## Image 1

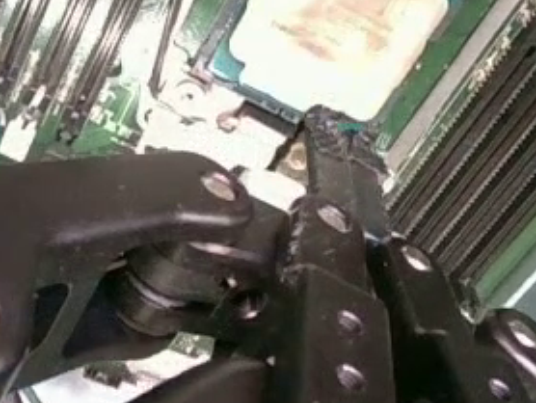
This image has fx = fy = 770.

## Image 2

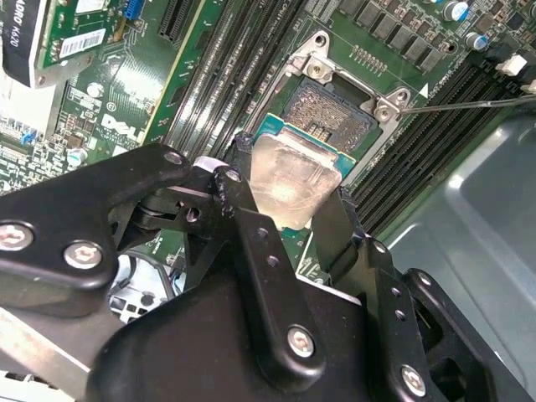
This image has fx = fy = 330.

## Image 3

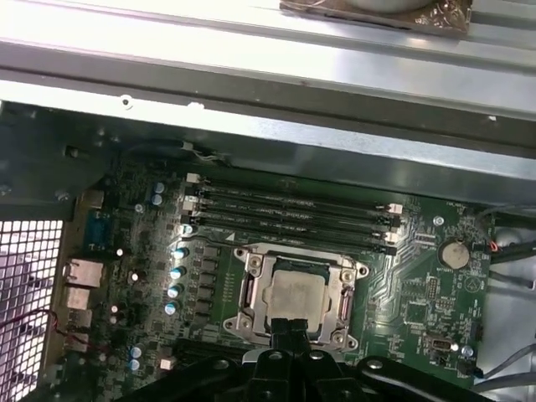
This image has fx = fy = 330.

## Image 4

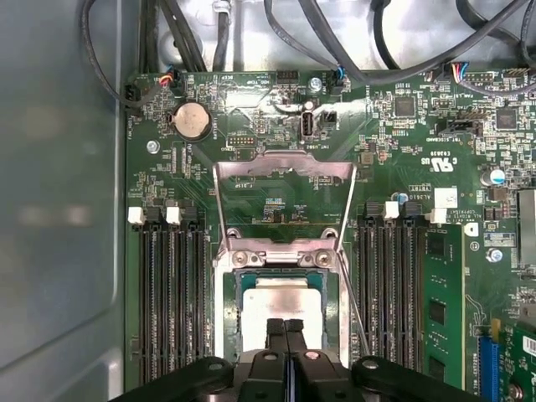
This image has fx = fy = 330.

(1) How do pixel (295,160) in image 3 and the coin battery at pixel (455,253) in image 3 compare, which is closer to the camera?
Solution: pixel (295,160) in image 3
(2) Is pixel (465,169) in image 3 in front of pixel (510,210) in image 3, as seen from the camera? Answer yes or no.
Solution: yes
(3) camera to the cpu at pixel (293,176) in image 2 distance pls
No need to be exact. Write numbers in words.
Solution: one hundred forty-six millimetres
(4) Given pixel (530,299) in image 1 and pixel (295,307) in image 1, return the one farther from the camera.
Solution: pixel (530,299) in image 1
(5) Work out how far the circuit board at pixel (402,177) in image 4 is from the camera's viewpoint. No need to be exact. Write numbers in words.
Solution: one hundred ninety millimetres
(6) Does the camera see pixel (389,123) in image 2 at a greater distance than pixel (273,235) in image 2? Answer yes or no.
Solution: yes
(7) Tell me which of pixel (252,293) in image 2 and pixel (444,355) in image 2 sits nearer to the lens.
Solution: pixel (252,293) in image 2
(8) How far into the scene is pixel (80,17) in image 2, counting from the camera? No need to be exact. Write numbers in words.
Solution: one hundred fifteen millimetres
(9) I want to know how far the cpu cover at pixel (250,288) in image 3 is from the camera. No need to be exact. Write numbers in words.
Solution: two hundred forty-eight millimetres
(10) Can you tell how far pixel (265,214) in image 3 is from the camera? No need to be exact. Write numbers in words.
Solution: two hundred fifty-three millimetres
